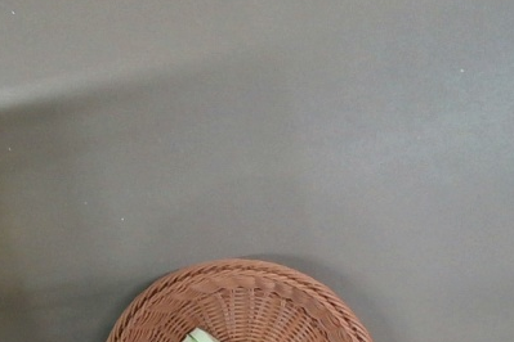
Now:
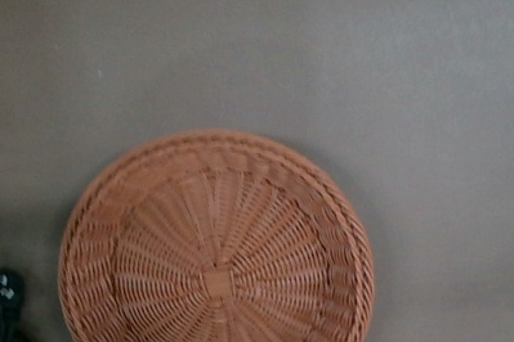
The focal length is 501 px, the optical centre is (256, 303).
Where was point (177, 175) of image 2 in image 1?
[195, 298]
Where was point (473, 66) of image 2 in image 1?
[444, 177]
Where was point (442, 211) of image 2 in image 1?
[438, 302]
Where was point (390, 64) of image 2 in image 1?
[371, 184]
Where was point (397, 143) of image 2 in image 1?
[387, 248]
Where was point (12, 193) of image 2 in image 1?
[54, 326]
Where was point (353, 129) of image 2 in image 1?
[346, 240]
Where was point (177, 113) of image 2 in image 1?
[190, 245]
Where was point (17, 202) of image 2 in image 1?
[58, 333]
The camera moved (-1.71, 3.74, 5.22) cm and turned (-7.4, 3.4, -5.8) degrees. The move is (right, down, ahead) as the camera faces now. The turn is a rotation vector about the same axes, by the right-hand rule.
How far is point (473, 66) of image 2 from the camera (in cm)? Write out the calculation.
Match in image 1: (444, 177)
Lens distortion: small
Without the rotation = (444, 177) rotated by (7.4, -3.4, 5.8) degrees = (433, 128)
Parallax in y = 128 - 66 = 62 px
Pixels from centre = 128 - 303 = -175 px
Depth = (focal length × move down - pixels from centre × move ahead) / parallax = (501 × 3.74 - (-175) × 5.22) / 62 = (1873.74 - (-913.5)) / 62 = 2787.24 / 62 = 45.0 cm
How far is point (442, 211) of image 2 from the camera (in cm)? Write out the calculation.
Match in image 1: (438, 302)
Lens distortion: small
Without the rotation = (438, 302) rotated by (7.4, -3.4, 5.8) degrees = (408, 254)
Parallax in y = 254 - 211 = 43 px
Pixels from centre = 254 - 303 = -49 px
Depth = (focal length × move down - pixels from centre × move ahead) / parallax = (501 × 3.74 - (-49) × 5.22) / 43 = (1873.74 - (-255.78)) / 43 = 2129.52 / 43 = 49.5 cm
